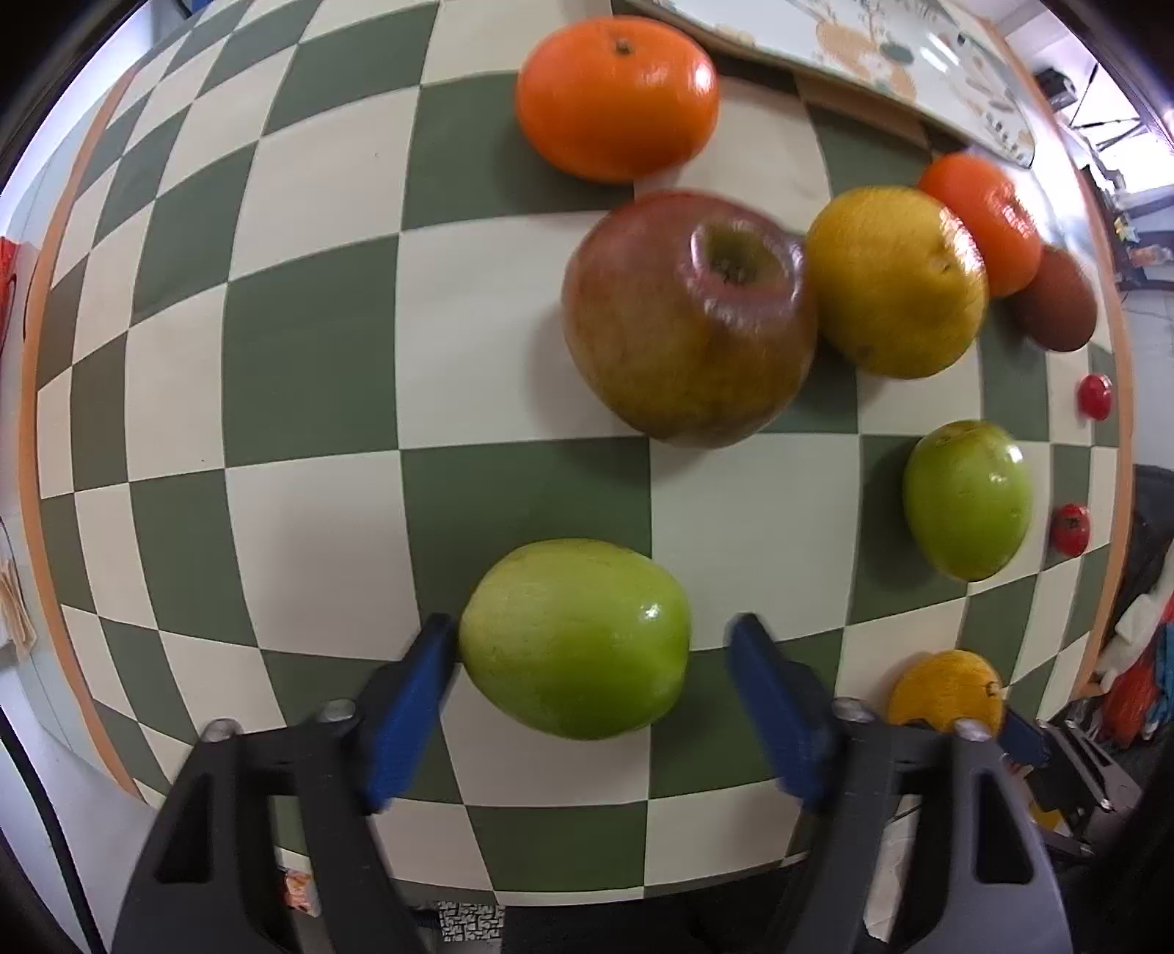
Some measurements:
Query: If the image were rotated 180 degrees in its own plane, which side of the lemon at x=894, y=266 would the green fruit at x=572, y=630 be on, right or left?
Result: right
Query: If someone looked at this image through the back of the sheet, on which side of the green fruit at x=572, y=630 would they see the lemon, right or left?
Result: left
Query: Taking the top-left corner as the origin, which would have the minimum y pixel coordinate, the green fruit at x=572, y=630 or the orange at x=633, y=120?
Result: the orange
